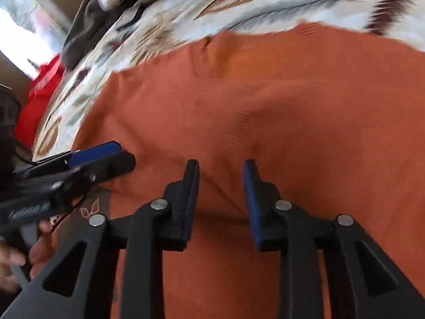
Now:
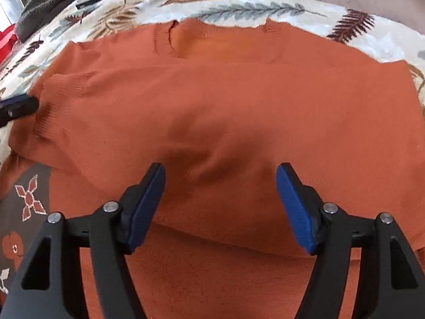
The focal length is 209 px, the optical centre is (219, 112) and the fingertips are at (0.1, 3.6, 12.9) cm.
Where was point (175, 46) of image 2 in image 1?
[212, 65]
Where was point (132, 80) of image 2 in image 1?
[173, 106]
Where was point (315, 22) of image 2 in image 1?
[352, 11]
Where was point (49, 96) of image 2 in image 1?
[102, 126]
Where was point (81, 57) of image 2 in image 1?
[125, 86]
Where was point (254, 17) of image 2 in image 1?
[289, 17]
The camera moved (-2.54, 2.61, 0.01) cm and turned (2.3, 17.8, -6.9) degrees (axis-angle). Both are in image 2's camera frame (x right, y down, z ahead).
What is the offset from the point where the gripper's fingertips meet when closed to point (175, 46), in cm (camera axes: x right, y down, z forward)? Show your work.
In image 1: (212, 65)
Lens distortion: too large to triangulate
Depth ≈ 23.8 cm
Right of the camera ≈ -5.3 cm
Down from the camera ≈ -7.9 cm
Offset = (right, down, depth) - fingertips = (-5.3, -7.9, 23.8) - (0.1, 3.6, 12.9) = (-5.4, -11.5, 10.9) cm
Between the fingers? no
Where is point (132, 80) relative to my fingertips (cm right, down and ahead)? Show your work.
In image 1: (173, 106)
Lens distortion: too large to triangulate
Depth ≈ 20.3 cm
Right of the camera ≈ -9.1 cm
Down from the camera ≈ -3.3 cm
Offset = (right, down, depth) - fingertips = (-9.1, -3.3, 20.3) - (0.1, 3.6, 12.9) = (-9.2, -6.9, 7.4) cm
Between the fingers? no
